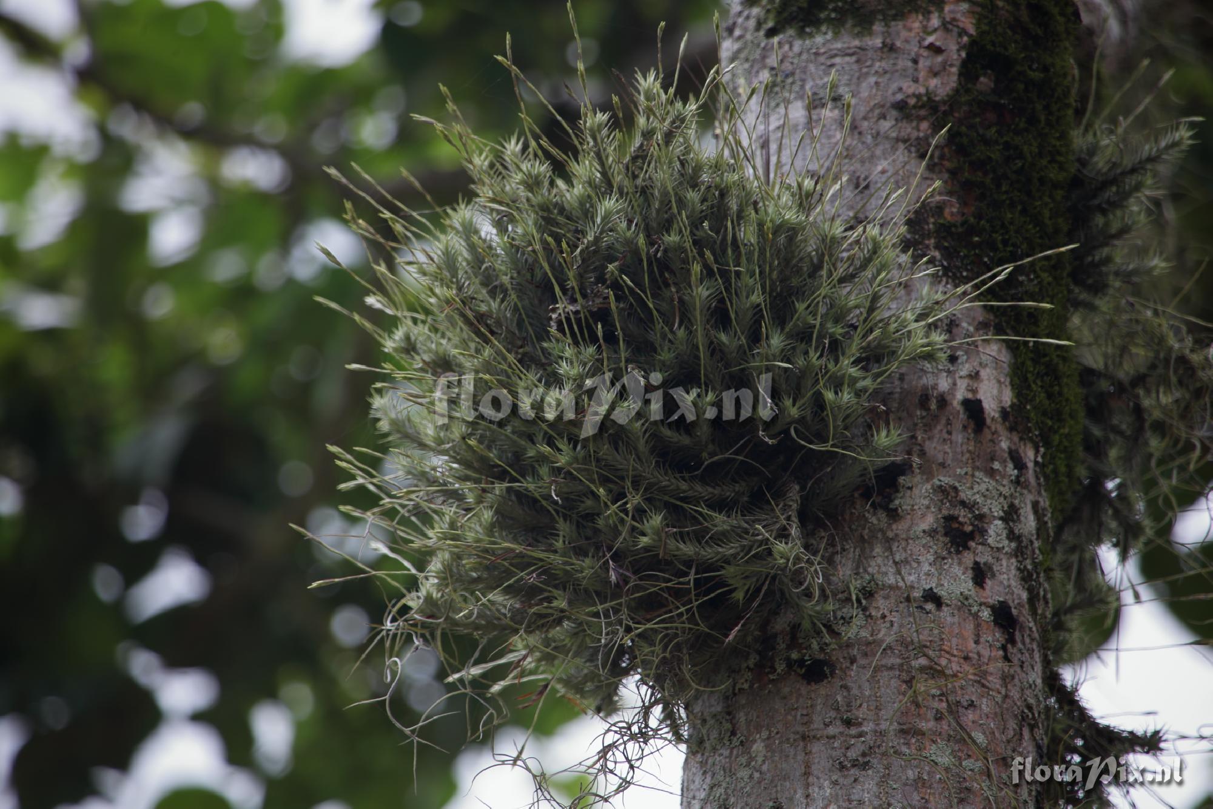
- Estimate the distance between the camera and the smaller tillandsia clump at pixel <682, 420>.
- 58.0cm
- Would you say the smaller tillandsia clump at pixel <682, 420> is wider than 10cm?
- Yes
